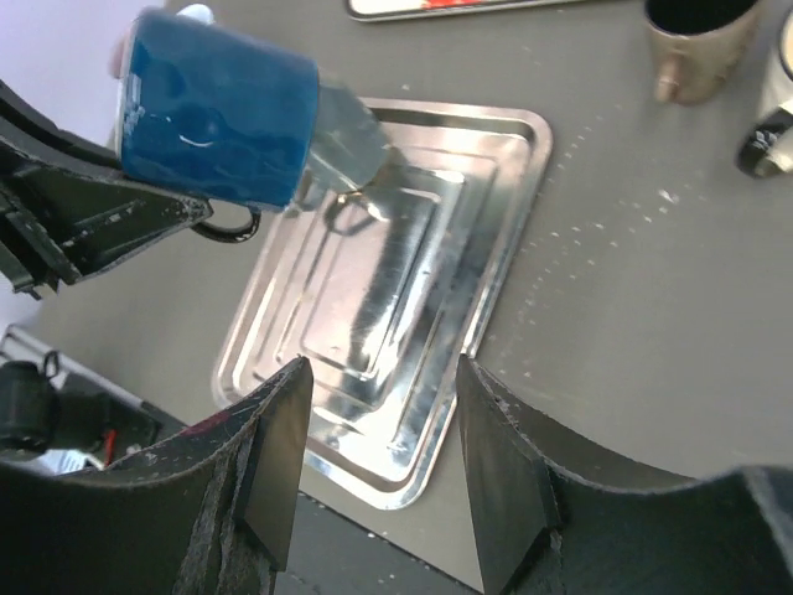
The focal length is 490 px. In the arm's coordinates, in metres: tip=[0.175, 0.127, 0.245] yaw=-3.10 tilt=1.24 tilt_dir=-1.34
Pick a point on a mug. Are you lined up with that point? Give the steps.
Mug: pixel (700, 37)
Going straight down, the gripper lands at: (538, 421)
Gap right in the image ≈ 0.130 m
Gap up in the image ≈ 0.210 m
Image right, in the arm's axes = (cos(yaw), sin(yaw)) = (cos(-3.10), sin(-3.10)) = (-0.999, -0.042)
Image up, in the arm's axes = (-sin(yaw), cos(yaw)) = (0.042, -0.999)
Move = gap right × image right + gap up × image up = 0.130 × (-0.999, -0.042) + 0.210 × (0.042, -0.999) = (-0.121, -0.215) m
Goal = tip + move = (0.175, 0.127) + (-0.121, -0.215) = (0.054, -0.088) m
Length of the move = √((-0.121)² + (-0.215)²) = 0.247 m
Lined up (within 0.02 m)? 0.247 ≥ 0.02, so no
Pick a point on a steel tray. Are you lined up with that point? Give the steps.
Steel tray: pixel (376, 284)
Going straight down, the gripper lands at: (538, 421)
Gap right in the image ≈ -0.137 m
Gap up in the image ≈ 0.128 m
Image right, in the arm's axes = (cos(yaw), sin(yaw)) = (cos(-3.10), sin(-3.10)) = (-0.999, -0.042)
Image up, in the arm's axes = (-sin(yaw), cos(yaw)) = (0.042, -0.999)
Move = gap right × image right + gap up × image up = -0.137 × (-0.999, -0.042) + 0.128 × (0.042, -0.999) = (0.142, -0.122) m
Goal = tip + move = (0.175, 0.127) + (0.142, -0.122) = (0.317, 0.005) m
Length of the move = √(0.142² + (-0.122)²) = 0.187 m
Lined up (within 0.02 m)? 0.187 ≥ 0.02, so no
